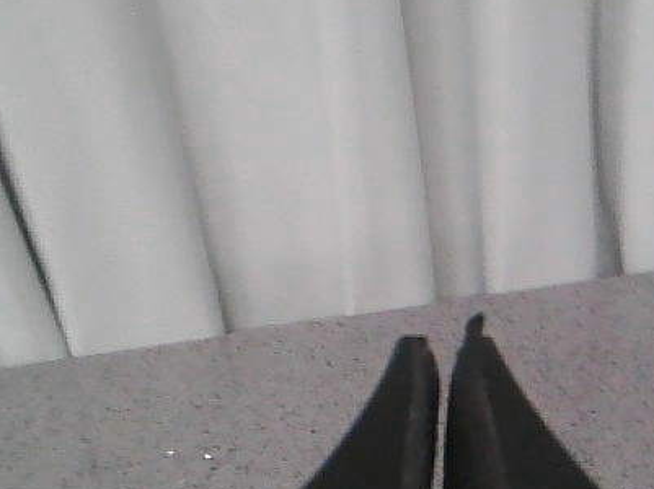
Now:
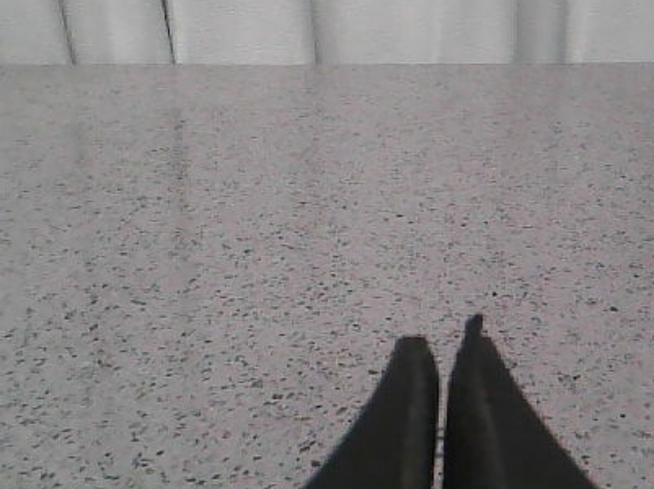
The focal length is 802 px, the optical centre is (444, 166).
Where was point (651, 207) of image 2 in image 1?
out of view
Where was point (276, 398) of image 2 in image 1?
out of view
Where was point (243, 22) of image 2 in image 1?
[140, 308]
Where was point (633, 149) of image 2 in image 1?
hidden
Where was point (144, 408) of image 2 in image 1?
out of view
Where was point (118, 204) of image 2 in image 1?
out of view
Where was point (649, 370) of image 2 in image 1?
out of view
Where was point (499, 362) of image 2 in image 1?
on the gripper
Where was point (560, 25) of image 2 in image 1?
[477, 250]
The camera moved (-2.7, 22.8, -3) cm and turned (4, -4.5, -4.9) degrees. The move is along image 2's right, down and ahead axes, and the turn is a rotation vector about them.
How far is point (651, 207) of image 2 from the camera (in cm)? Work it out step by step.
In image 1: out of view, so can't triangulate
Estimated depth: about 39.3 cm
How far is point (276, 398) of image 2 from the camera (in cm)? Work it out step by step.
In image 1: out of view, so can't triangulate
Estimated depth: about 25.7 cm
